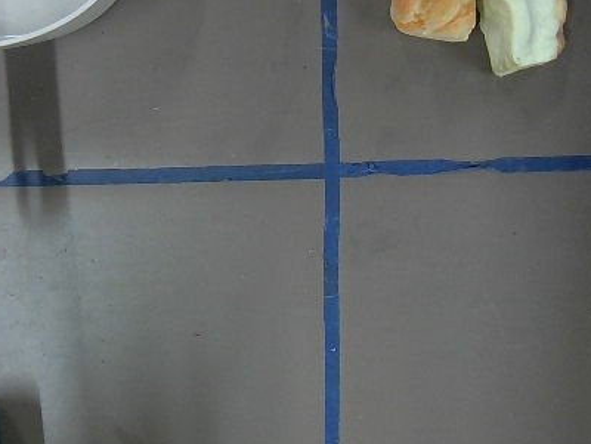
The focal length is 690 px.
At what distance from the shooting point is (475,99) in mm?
458

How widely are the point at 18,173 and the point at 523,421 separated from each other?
0.384 meters

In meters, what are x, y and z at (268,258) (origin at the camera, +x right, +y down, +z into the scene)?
(-0.018, 0.024, 0.462)

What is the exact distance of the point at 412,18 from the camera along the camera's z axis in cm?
42.1

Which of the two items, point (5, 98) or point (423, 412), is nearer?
point (5, 98)

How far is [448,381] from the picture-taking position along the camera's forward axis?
47.7 centimetres

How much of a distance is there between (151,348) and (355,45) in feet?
0.793

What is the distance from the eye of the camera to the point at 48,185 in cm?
44.9

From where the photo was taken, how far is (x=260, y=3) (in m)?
0.445

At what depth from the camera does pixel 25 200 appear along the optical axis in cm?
44.9

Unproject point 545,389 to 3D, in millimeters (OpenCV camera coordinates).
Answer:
(173, 116, 481)

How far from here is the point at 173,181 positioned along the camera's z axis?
453 millimetres

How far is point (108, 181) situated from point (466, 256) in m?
0.243

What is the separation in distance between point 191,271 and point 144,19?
165mm

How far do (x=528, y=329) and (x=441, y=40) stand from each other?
20.0 cm

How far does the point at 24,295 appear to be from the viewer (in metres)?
0.456

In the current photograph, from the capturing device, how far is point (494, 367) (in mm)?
478

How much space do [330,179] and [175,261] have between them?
0.117 meters

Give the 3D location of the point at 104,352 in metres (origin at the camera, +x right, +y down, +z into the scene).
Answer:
(-0.132, 0.090, 0.463)

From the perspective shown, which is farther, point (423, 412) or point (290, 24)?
point (423, 412)
